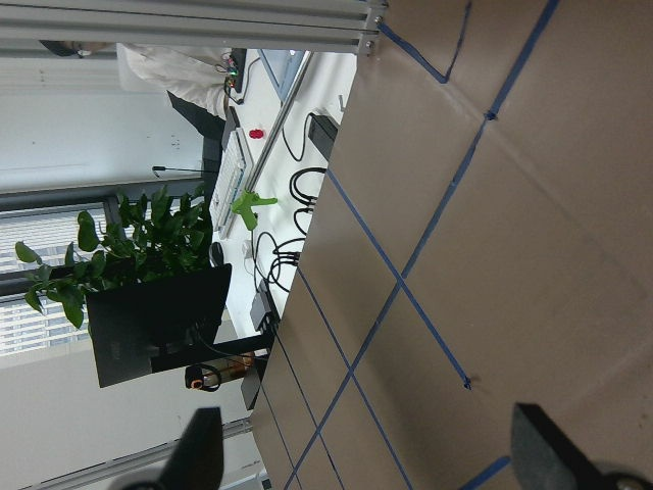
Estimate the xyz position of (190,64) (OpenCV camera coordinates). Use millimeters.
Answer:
(-460, -599, 1576)

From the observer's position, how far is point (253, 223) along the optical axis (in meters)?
1.185

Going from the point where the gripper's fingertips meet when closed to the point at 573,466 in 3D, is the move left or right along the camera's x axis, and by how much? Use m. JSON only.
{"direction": "right", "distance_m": 0.045}

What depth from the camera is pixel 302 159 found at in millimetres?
1004

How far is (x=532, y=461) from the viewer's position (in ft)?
0.425

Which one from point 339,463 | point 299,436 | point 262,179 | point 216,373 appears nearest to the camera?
point 339,463

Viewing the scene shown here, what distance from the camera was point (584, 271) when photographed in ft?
1.320

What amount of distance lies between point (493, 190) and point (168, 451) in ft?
3.895

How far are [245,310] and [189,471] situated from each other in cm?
144.1

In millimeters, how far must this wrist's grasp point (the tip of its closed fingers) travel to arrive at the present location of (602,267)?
315

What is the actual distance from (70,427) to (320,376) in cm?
194.1

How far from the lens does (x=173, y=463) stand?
113mm

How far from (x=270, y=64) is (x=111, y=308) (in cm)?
62.9

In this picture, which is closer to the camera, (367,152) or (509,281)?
(509,281)

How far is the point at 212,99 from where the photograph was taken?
1.688m

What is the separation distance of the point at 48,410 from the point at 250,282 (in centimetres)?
159.0

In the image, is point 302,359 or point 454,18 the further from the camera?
point 302,359

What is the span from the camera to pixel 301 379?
3.298 ft

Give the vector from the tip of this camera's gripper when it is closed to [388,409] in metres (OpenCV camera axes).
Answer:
(0.078, 0.190, 0.554)

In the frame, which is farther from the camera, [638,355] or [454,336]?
[454,336]

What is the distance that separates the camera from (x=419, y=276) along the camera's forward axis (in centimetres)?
59.9

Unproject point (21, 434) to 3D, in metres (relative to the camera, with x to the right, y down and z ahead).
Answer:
(-1.438, 0.888, 2.208)

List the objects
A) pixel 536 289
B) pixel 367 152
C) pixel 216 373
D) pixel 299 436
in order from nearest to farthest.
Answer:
1. pixel 536 289
2. pixel 367 152
3. pixel 299 436
4. pixel 216 373

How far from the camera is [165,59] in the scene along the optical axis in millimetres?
1553

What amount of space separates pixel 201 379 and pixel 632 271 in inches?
50.34

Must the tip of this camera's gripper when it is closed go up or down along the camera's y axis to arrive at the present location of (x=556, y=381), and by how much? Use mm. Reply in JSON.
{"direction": "down", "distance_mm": 70}

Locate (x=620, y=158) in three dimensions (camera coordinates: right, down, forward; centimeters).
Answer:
(22.4, -6.6, 36.3)
